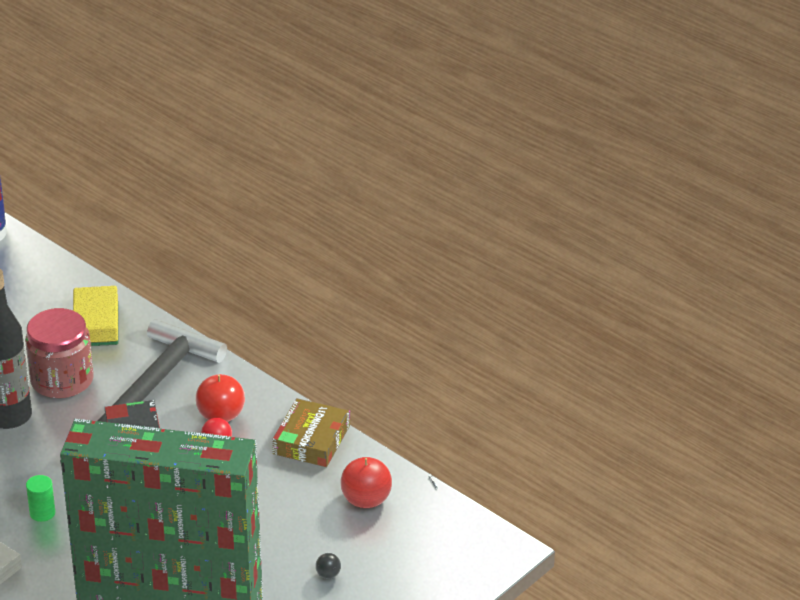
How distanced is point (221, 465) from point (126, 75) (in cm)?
250.8

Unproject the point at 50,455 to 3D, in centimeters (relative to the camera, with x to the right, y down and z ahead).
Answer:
(-44.6, 19.9, 302.3)

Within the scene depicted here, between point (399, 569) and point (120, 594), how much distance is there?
346 mm

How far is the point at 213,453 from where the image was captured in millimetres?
2622

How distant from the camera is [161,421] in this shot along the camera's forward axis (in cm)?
307.5

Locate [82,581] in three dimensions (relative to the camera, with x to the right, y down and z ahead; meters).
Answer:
(-0.368, 0.326, 2.743)

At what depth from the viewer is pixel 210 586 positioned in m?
2.71

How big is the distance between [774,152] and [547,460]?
1.05m

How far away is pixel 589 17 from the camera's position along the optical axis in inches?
204.22

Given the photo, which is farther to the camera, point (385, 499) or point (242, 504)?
point (385, 499)

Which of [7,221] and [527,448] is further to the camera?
[527,448]

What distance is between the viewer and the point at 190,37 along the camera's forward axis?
5.12 m

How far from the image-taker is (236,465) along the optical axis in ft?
8.55

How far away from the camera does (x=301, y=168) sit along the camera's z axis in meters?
4.74

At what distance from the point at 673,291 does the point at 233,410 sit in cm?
157.6

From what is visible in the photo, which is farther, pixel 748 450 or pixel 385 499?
pixel 748 450

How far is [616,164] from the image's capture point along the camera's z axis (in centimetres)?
475.4

